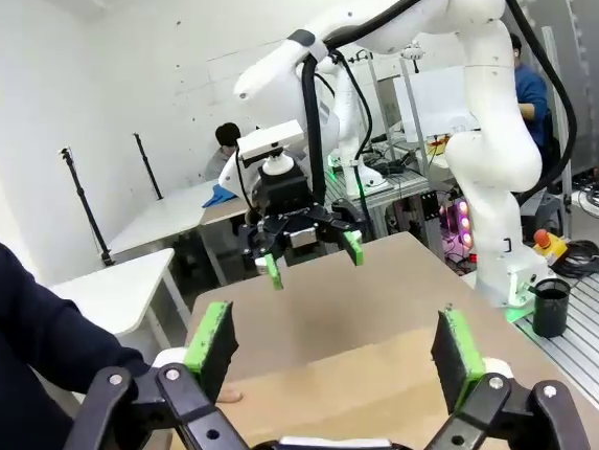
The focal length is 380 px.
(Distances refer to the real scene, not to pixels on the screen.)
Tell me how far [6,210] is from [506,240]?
186.9 cm

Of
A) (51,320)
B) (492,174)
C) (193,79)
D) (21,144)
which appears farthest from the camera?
(193,79)

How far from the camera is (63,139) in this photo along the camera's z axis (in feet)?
6.45

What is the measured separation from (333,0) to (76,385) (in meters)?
3.17

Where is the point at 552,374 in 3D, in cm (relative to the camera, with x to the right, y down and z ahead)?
(35.4, 21.1, 42.0)

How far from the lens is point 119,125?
2817 millimetres

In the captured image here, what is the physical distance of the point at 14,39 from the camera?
152.0 centimetres

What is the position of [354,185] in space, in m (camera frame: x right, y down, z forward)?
(0.269, -0.190, 1.820)

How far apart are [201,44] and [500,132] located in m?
2.73

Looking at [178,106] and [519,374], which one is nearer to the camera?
[519,374]

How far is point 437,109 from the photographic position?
1737 millimetres

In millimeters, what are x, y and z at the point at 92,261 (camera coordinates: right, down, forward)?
(-1230, 216, 2017)

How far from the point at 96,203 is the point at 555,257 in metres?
2.44

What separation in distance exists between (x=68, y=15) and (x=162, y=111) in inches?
45.09

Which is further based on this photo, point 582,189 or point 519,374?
point 582,189

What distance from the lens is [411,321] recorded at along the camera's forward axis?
643 mm

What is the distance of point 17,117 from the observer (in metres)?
1.52

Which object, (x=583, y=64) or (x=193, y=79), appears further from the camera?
(x=193, y=79)

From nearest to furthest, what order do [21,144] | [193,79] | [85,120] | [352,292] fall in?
[352,292]
[21,144]
[85,120]
[193,79]

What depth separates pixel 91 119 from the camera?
2.39m

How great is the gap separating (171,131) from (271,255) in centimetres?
281.0

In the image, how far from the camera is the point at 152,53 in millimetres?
2696

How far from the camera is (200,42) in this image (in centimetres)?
272.5
